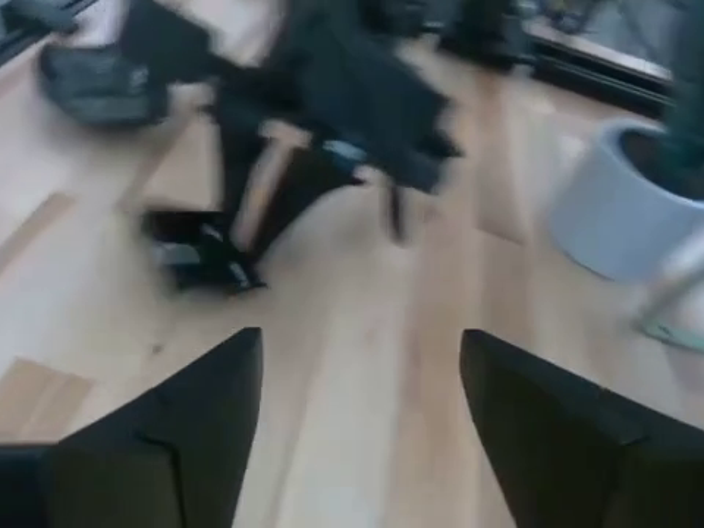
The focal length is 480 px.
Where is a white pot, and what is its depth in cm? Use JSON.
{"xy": [621, 222], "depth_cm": 31.6}
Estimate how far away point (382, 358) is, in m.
0.26
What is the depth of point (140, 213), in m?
0.28
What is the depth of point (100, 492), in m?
0.04
